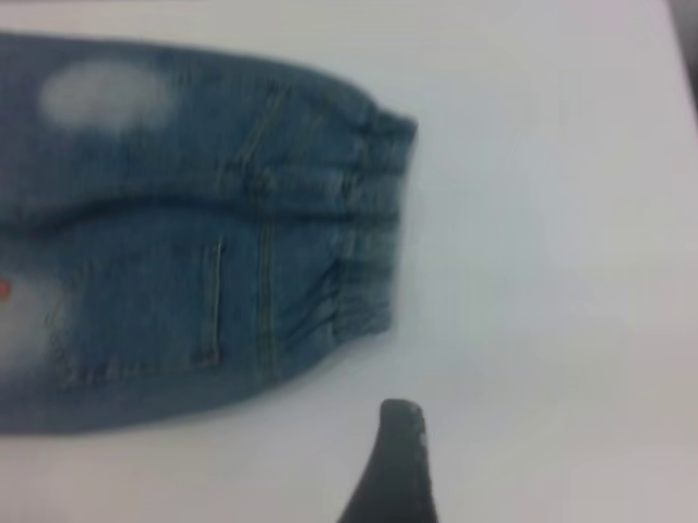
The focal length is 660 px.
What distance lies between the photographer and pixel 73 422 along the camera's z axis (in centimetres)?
45.6

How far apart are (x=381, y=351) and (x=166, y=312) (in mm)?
161

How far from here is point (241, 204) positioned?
533 millimetres

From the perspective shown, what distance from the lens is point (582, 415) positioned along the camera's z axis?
1.378 feet

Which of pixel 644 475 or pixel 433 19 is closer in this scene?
pixel 644 475

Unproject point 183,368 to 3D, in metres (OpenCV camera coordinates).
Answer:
(-0.110, 0.070, 0.460)

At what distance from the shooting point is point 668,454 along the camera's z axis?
40.1 cm

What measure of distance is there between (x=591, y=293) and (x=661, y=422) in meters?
0.10

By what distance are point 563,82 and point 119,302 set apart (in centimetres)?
41.1

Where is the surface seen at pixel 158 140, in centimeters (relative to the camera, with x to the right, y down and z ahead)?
(-16.0, -11.0, 57.7)

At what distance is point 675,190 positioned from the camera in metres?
0.51

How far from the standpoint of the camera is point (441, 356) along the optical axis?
17.83 inches

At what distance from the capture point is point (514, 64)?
0.60 m

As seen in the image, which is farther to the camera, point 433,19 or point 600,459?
point 433,19

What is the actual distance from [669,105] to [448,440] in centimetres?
34.2

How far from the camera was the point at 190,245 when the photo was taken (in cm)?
52.3

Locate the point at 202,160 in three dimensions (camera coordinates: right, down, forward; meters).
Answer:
(-0.118, -0.090, 0.558)

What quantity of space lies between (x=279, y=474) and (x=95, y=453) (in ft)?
0.42

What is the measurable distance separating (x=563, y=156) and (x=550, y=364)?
18.4 cm

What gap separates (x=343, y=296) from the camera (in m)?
0.47

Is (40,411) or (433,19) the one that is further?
(433,19)
